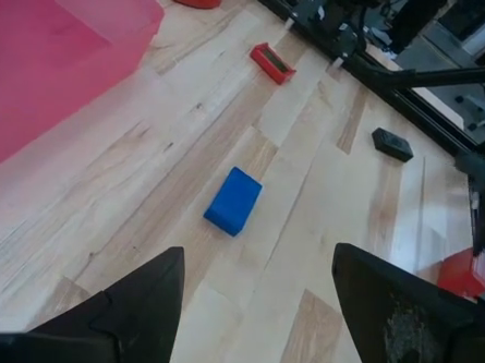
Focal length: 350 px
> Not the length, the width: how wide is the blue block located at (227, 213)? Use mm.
My estimate is 35 mm.
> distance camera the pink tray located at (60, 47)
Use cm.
It's about 34.9 cm away.
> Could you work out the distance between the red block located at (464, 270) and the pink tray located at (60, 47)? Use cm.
I'd say 49.9 cm.
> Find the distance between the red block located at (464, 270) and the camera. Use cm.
Roughly 40.1 cm.
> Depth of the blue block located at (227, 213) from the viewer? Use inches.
Maybe 12.5 in.
